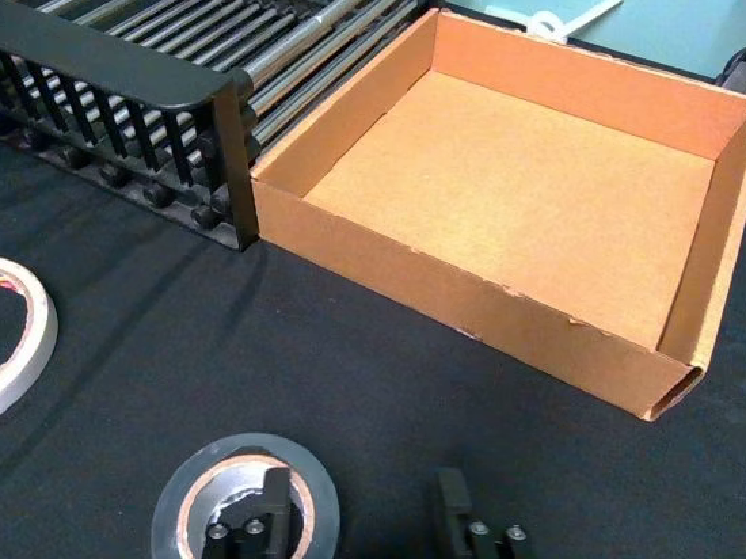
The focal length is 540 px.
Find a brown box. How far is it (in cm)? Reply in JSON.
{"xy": [541, 194], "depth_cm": 29.6}
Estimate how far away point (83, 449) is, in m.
0.205
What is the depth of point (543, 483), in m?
0.199
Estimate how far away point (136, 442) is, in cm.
20.7
